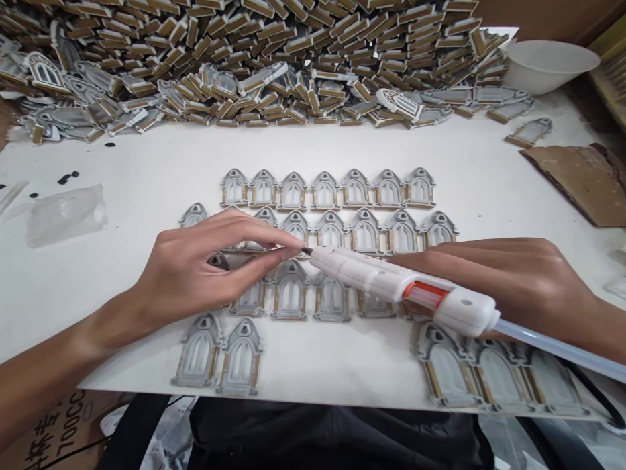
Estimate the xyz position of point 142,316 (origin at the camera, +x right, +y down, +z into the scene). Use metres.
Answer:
(-0.123, 0.078, 0.142)

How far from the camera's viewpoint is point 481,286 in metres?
0.132

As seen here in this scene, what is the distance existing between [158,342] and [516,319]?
28.2 centimetres

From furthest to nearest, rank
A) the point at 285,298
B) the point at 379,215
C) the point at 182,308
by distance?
the point at 379,215
the point at 285,298
the point at 182,308

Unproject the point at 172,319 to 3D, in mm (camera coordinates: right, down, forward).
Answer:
(-107, 85, 151)

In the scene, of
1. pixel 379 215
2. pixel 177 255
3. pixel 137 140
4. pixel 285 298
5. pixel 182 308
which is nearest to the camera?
pixel 177 255

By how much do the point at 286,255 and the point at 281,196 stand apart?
0.124 metres

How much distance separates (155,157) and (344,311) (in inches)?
14.62

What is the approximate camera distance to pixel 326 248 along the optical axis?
0.546ft

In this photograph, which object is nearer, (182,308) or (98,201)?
(182,308)

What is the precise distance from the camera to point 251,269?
0.162 metres

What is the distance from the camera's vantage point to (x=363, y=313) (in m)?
0.203

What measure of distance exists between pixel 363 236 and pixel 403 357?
15.2cm

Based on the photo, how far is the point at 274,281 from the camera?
0.697 feet

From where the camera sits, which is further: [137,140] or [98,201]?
[137,140]

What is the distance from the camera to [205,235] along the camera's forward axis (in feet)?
0.426

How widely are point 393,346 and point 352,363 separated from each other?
42mm

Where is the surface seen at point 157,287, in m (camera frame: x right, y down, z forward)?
(-0.103, 0.046, 0.132)

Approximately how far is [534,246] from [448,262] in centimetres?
5.9

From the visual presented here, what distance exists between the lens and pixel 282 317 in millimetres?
198

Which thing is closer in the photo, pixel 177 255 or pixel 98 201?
pixel 177 255

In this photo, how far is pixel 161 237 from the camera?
13.8 centimetres

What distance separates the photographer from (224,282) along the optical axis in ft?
0.498
